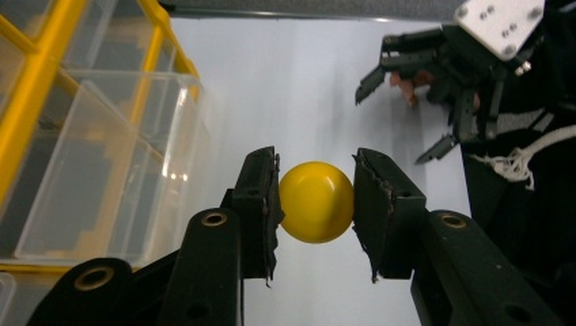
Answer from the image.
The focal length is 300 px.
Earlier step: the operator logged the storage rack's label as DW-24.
Input: What's the 3D distance the yellow ball located at x=315, y=201 to the spot at pixel x=396, y=15?
Output: 54.3 inches.
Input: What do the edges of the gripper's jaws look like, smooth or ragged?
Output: The jaw edges look ragged and torn in places.
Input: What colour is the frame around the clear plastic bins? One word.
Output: Yellow
Input: Estimate depth: the spot at pixel x=332, y=113.
Output: 15.6 inches.
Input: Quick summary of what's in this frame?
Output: A black gripper holds a round object over a pale surface, with clear plastic bins in a frame on the left and another robotic gripper at the upper right.
Input: Find the distance between the spot at pixel x=146, y=74 and the camera.
Output: 7.4 inches.
Input: Order the spot at pixel x=394, y=117 and the yellow ball located at x=315, y=201 by distance to the camera: which is closest?
Output: The yellow ball located at x=315, y=201.
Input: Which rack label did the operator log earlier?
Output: DW-24
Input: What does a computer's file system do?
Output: It organises how data is stored, named and retrieved on a storage device.
